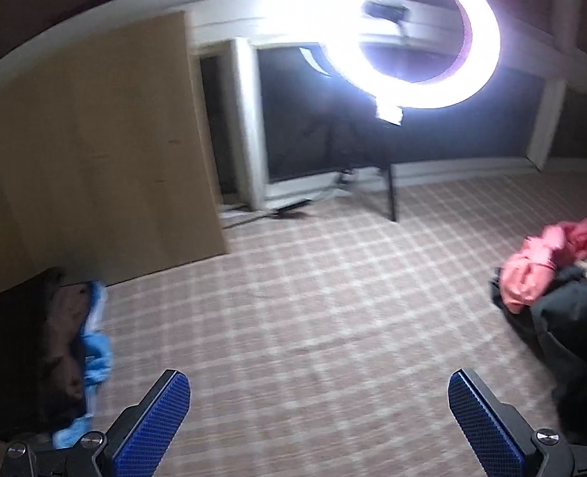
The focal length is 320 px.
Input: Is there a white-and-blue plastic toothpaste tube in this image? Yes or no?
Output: No
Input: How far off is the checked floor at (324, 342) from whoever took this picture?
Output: Approx. 38.3 centimetres
